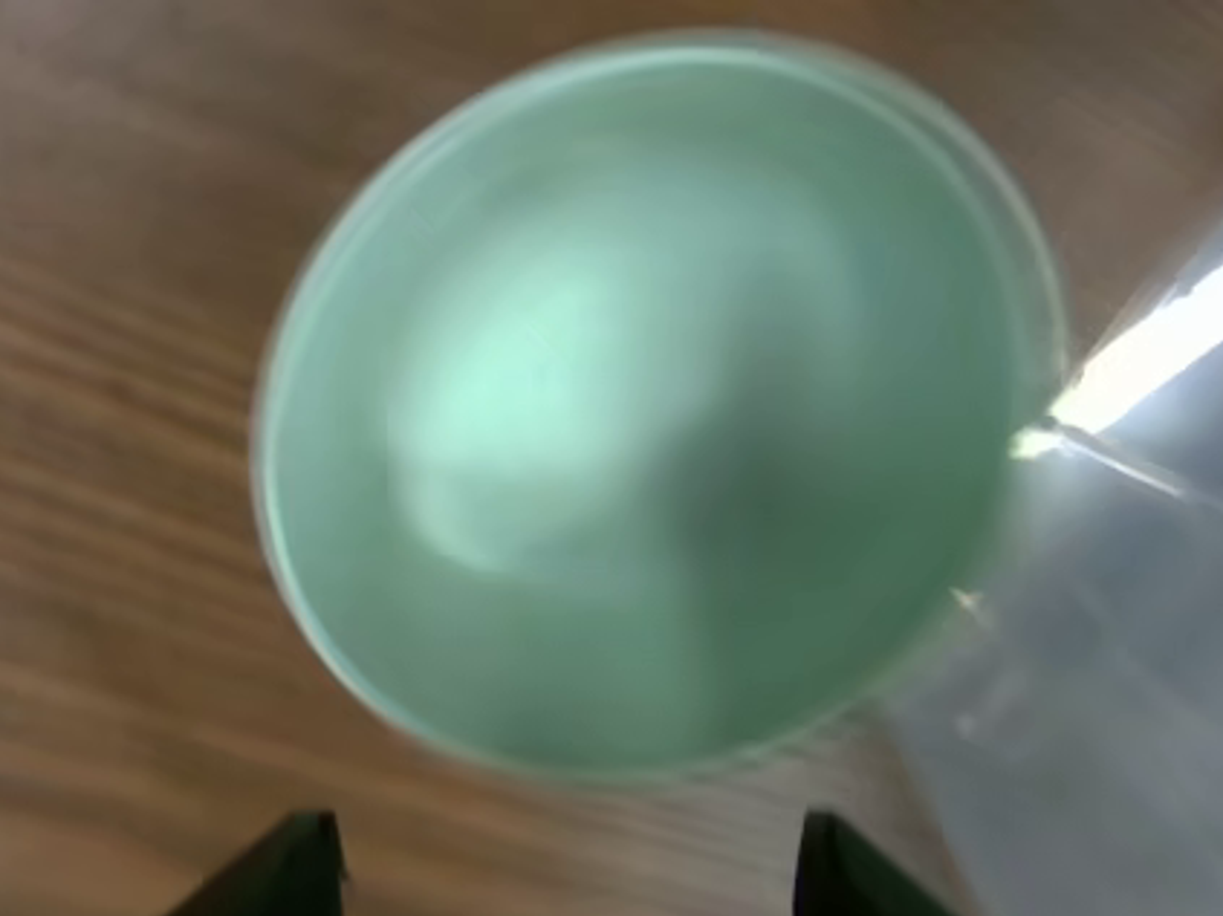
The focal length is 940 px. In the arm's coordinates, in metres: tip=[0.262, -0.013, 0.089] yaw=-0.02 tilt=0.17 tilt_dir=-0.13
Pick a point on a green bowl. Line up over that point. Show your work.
Green bowl: pixel (666, 365)
Where the gripper would land: (487, 460)
Offset right in the image ≈ 0.035 m
Offset up in the image ≈ 0.018 m
Image right, in the arm's axes = (cos(yaw), sin(yaw)) = (cos(-0.02), sin(-0.02)) = (1.000, -0.020)
Image up, in the arm's axes = (-sin(yaw), cos(yaw)) = (0.020, 1.000)
Move = offset right × image right + offset up × image up = 0.035 × (1.000, -0.020) + 0.018 × (0.020, 1.000) = (0.035, 0.017) m
Target = tip + move = (0.262, -0.013) + (0.035, 0.017) = (0.297, 0.004) m
Length of the move = √(0.035² + 0.017²) = 0.039 m
Lined up to begin with (within 0.02 m)? 0.039 ≥ 0.02, so no
